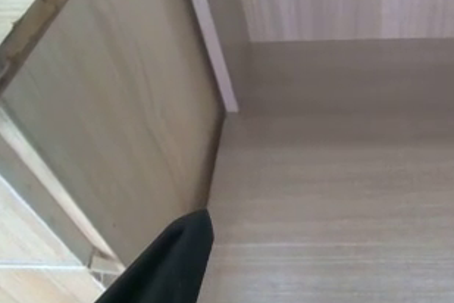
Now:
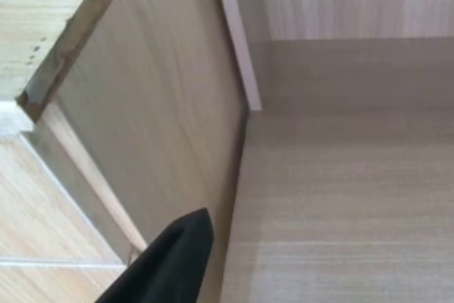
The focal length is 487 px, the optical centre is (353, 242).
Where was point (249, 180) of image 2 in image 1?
[223, 181]
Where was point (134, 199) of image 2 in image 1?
[93, 201]
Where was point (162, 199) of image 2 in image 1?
[126, 201]
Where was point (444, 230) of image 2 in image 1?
[416, 231]
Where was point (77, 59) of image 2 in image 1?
[25, 62]
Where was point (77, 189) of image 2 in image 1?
[29, 191]
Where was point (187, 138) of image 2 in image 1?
[155, 140]
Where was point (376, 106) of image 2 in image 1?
[353, 107]
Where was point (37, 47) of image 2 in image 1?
out of view
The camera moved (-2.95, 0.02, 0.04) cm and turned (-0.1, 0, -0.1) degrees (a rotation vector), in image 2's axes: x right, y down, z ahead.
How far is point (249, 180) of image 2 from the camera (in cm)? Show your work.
Match in image 1: (223, 181)
Lens distortion: small
Corrected for the turn = (223, 181) rotated by (0.1, 0, 0.1) degrees = (223, 180)
Disparity in x = 223 - 249 = -26 px
Pixels from centre = 223 - 353 = -130 px
Depth = (focal length * move right - pixels from centre * move ahead) / disparity = (487 * (-2.95) - (-130) * 0.04) / (-26) = (-1436.65 - (-5.2)) / (-26) = -1431.45 / (-26) = 55.1 cm
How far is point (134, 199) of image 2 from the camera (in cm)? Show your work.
Match in image 1: (93, 201)
Lens distortion: small
Corrected for the turn = (93, 201) rotated by (0.1, 0, 0.1) degrees = (93, 200)
Disparity in x = 93 - 134 = -41 px
Pixels from centre = 93 - 353 = -260 px
Depth = (focal length * move right - pixels from centre * move ahead) / disparity = (487 * (-2.95) - (-260) * 0.04) / (-41) = (-1436.65 - (-10.4)) / (-41) = -1426.25 / (-41) = 34.8 cm
